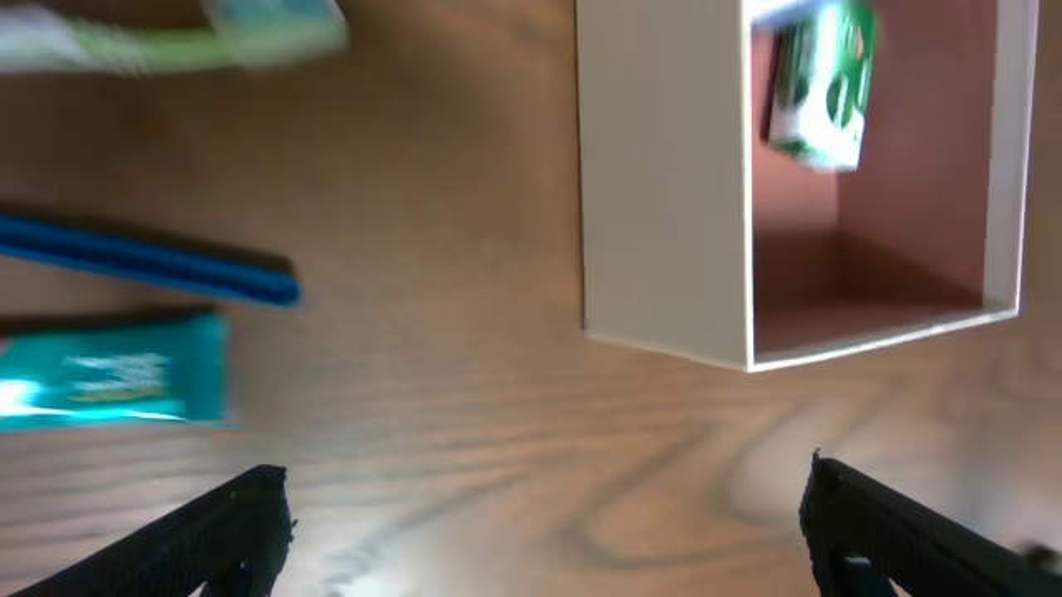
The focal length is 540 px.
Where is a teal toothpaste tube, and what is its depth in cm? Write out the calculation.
Position in the image: (108, 373)
Opposite edges: (111, 323), (115, 423)
Size in the image = √((115 - 111)² + (423 - 323)²) = 100 px
Actual size ≈ 2.9 cm
Depth = focal length × actual size / size in the image = 540 × 2.9 / 100 = 15.7 cm
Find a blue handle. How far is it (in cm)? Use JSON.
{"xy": [150, 262], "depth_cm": 16.1}
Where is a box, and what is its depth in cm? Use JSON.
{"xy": [666, 183], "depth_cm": 18.9}
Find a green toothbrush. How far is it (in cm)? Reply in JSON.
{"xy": [183, 38], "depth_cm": 16.4}
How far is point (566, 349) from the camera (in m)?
0.244
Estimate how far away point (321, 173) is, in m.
0.188
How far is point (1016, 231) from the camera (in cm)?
25.0
